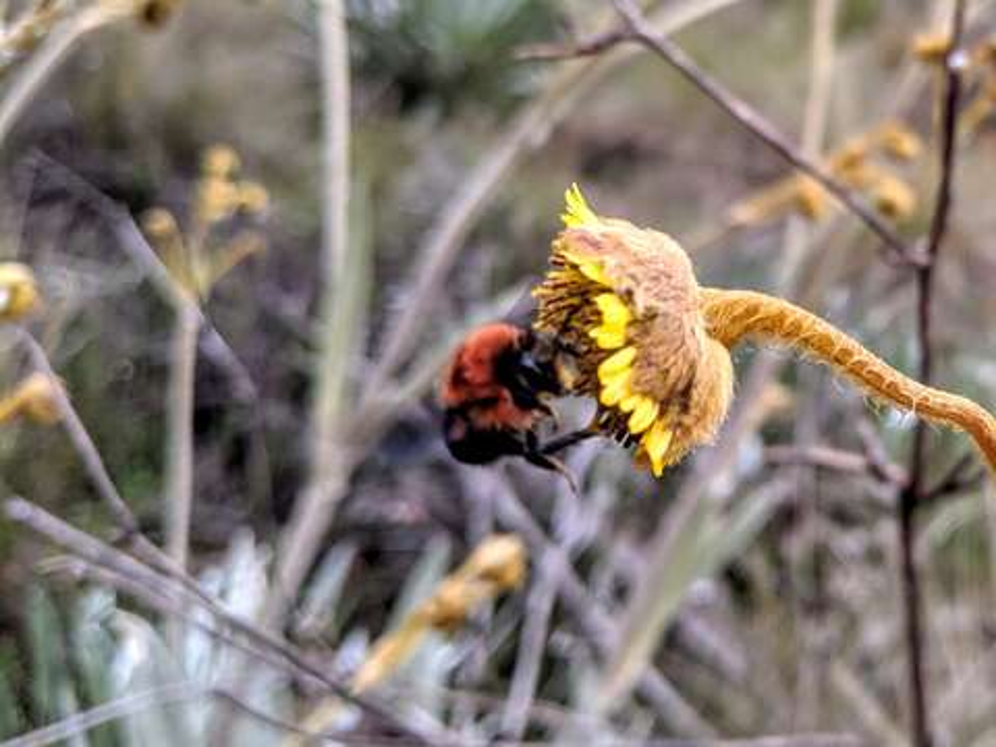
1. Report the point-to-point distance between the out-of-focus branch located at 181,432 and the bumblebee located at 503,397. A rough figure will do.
approx. 147 millimeters
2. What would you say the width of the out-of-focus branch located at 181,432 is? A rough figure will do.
approx. 6 millimeters
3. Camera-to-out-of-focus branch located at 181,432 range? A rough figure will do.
approx. 463 millimeters
